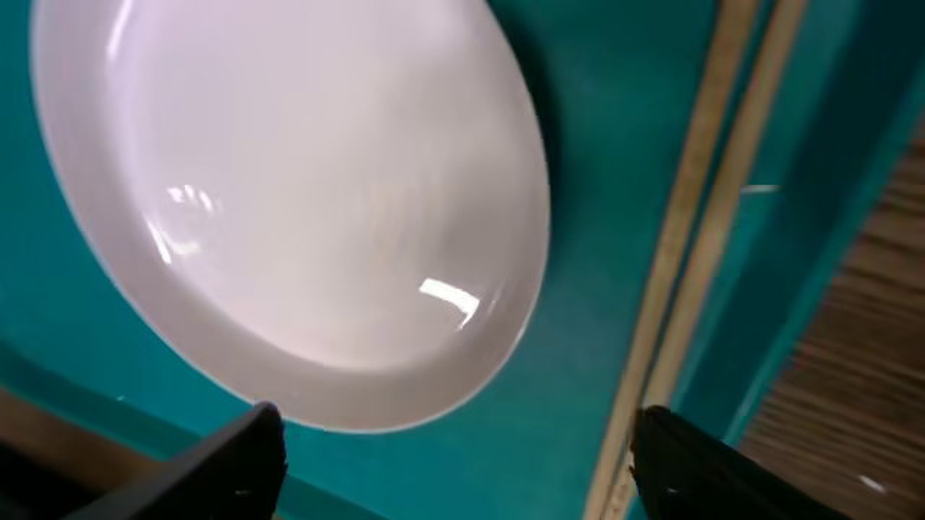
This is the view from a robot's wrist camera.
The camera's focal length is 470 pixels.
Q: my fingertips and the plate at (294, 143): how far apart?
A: 11.6 cm
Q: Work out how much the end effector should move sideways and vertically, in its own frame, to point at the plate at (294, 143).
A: left by 5.8 cm and up by 4.0 cm
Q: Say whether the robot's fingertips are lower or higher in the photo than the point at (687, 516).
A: higher
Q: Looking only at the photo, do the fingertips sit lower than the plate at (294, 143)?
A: yes
